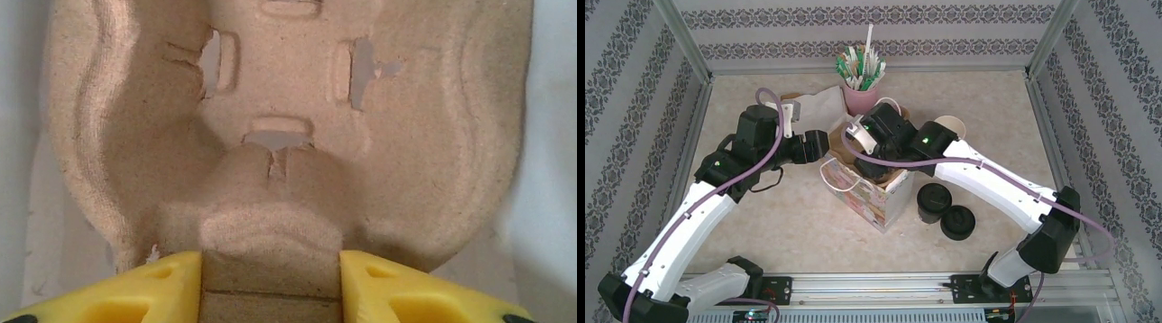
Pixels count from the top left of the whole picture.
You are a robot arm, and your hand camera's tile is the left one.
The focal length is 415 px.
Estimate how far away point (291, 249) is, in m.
0.086
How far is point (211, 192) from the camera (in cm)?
9.9
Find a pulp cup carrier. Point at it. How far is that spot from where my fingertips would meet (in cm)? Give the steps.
Where the fingertips would meet: pixel (271, 271), depth ≈ 9.3 cm
Pulp cup carrier: pixel (289, 69), depth ≈ 12.8 cm
Forward = object depth - fingertip depth = 12.8 - 9.3 = 3.5 cm
Right of the fingertips ≈ 0.6 cm
Down from the fingertips ≈ -5.0 cm
Straight-line distance = √(forward² + right² + down²) = √(3.5² + 0.6² + (-5.0)²) = 6.1 cm
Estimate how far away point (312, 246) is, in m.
0.087
